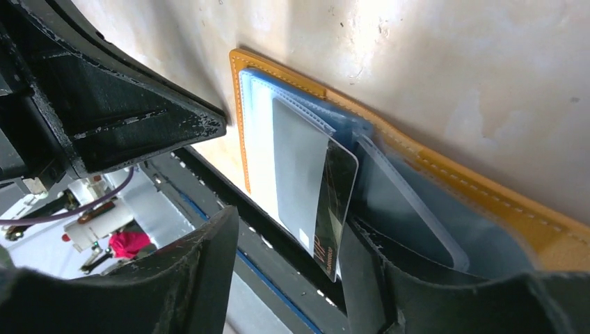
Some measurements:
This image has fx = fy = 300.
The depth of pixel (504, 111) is 3.2 inches.
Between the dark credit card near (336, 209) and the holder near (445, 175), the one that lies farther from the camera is the dark credit card.
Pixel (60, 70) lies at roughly 5.6 inches from the camera.
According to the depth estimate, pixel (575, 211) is 3.2 inches from the camera.
